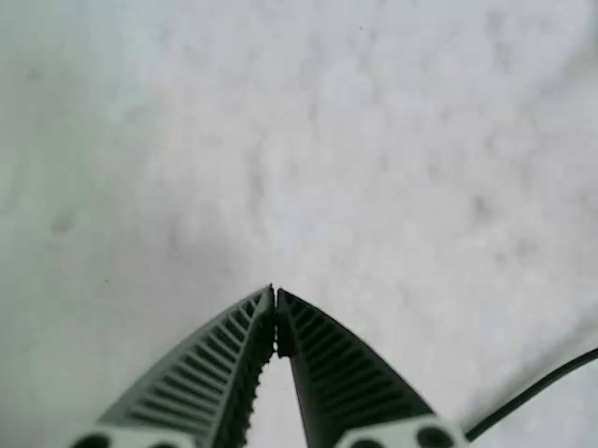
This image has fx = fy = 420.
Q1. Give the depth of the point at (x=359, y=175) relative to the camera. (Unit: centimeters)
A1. ~16.7 centimeters.

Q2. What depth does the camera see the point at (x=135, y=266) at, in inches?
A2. ~6.6 inches.

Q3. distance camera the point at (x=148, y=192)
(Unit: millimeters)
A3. ~170 millimeters.

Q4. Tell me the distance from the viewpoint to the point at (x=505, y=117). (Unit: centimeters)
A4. ~16.6 centimeters.

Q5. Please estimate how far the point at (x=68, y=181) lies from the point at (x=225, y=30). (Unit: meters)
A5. ~0.089 meters.

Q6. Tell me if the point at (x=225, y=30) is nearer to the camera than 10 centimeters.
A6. No.

